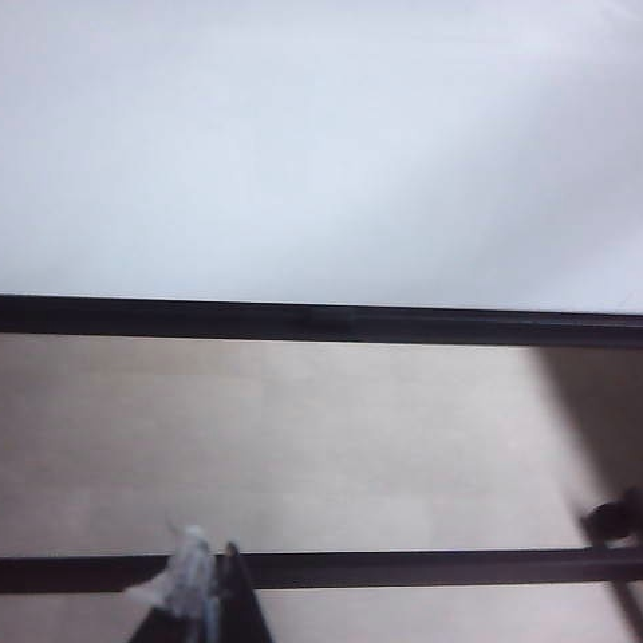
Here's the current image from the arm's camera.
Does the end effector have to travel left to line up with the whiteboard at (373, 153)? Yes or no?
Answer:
No
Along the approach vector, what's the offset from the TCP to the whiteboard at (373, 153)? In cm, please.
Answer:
31.7 cm
